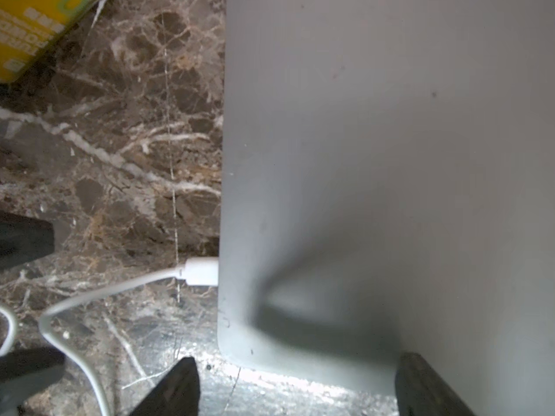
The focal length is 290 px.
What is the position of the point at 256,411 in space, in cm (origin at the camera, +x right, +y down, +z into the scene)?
(-0.9, 8.5, 13.4)

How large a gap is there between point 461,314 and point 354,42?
0.095m

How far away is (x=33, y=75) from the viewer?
16.3 cm

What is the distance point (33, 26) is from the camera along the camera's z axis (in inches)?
5.49

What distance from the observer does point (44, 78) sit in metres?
0.160

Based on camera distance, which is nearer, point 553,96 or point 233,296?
point 553,96

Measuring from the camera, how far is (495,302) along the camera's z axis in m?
0.092

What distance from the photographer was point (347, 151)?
10.4 cm

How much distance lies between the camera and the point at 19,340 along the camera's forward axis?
6.86 inches

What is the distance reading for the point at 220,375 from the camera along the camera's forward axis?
0.139 meters

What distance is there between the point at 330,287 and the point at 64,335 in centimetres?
14.7

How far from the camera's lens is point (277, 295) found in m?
0.115

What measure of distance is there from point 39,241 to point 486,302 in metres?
0.175

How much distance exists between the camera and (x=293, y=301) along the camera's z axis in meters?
0.113

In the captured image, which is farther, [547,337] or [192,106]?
[192,106]

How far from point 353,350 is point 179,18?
5.94 inches

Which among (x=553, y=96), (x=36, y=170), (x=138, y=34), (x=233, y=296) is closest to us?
(x=553, y=96)

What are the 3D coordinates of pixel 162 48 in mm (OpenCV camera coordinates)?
(-52, -69, 139)

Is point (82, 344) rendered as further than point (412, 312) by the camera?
Yes

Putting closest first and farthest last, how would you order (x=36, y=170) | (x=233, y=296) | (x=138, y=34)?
(x=233, y=296) < (x=138, y=34) < (x=36, y=170)

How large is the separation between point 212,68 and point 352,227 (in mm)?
89

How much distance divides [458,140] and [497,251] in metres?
0.036

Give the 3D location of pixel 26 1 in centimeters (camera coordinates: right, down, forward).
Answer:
(-10.4, -8.1, 13.0)
